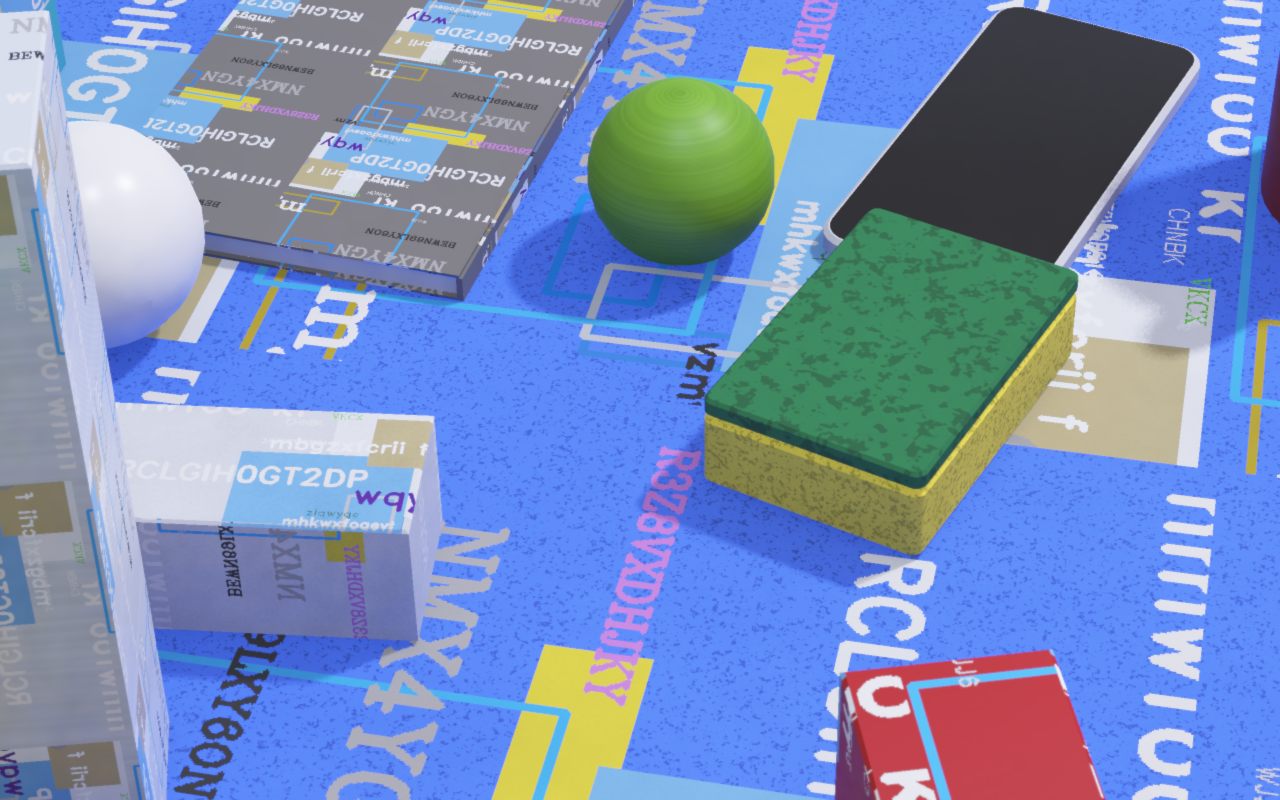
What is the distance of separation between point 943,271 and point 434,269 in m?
0.154

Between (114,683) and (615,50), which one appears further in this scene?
(615,50)

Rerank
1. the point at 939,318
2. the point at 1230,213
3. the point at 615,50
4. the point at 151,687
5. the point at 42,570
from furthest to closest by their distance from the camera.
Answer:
the point at 615,50 → the point at 1230,213 → the point at 939,318 → the point at 151,687 → the point at 42,570

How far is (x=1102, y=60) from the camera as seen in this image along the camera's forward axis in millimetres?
958

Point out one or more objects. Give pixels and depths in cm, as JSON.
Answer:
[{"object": "phone", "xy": [1027, 135], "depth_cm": 92.6}, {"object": "sponge", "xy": [890, 379], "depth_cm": 79.6}]

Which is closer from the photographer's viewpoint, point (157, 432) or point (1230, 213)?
point (157, 432)

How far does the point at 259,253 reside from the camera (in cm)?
89.2

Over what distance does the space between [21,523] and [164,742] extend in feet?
0.402

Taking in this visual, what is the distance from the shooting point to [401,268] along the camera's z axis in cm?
87.9

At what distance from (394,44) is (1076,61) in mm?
226

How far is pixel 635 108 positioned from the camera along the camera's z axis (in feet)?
2.822

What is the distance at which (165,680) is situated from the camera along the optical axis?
2.475 ft

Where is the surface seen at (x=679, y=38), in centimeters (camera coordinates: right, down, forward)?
(1.3, -12.3, 98.8)

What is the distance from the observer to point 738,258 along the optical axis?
0.891 meters

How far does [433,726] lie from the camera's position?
2.428ft

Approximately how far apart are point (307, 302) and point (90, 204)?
0.085 metres

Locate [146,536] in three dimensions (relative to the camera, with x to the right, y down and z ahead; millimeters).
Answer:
(-127, 35, 747)

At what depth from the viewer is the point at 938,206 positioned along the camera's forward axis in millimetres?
897
